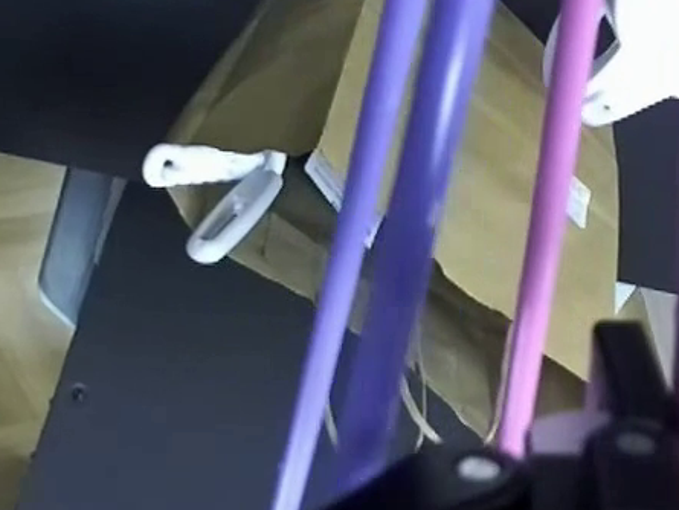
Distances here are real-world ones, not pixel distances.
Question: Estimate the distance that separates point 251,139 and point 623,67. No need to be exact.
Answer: Around 22 cm, point to point.

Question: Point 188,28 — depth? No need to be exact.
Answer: It's about 82 cm away.

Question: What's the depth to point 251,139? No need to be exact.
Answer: The depth is 56 cm.

